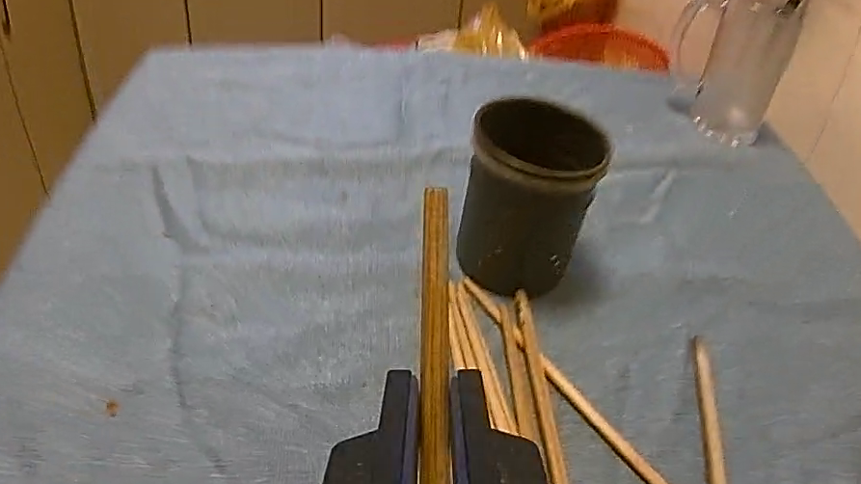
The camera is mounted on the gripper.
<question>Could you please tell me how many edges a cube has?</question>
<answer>Twelve edges</answer>
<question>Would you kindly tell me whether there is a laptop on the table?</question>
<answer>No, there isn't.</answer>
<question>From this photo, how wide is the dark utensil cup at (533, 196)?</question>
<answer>7.1 cm</answer>
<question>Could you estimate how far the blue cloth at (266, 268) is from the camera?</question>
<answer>36.7 cm</answer>
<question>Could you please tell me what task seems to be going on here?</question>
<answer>A gripper seems to be picking up wooden sticks, perhaps to put them in the dark cup.</answer>
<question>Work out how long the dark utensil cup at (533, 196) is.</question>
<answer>11.8 cm</answer>
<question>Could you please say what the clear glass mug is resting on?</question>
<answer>The blue cloth</answer>
